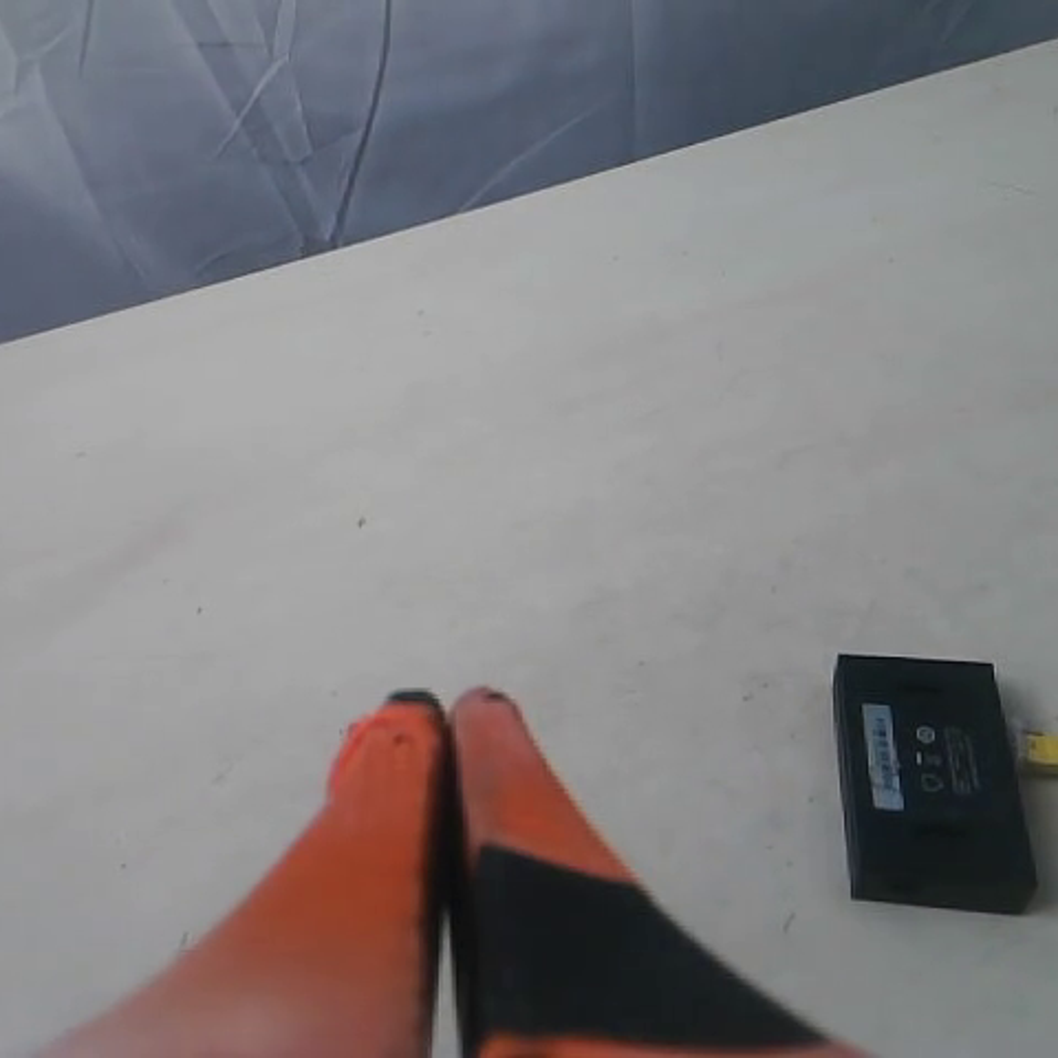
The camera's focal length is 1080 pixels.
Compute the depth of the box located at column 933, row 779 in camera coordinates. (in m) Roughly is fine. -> 0.36 meters
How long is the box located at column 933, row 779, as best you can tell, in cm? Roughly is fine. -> 8 centimeters
